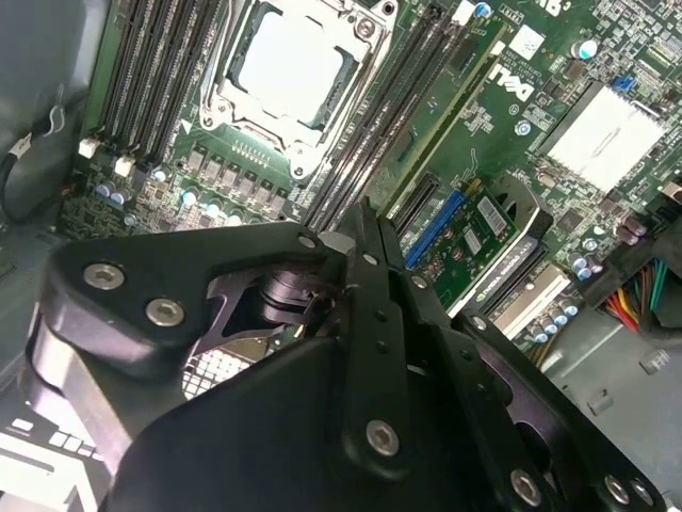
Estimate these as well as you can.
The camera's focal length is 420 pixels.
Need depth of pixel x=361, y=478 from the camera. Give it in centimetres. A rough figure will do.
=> 6 cm
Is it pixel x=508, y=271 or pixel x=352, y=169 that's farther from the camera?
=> pixel x=352, y=169
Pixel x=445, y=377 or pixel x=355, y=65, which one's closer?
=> pixel x=445, y=377
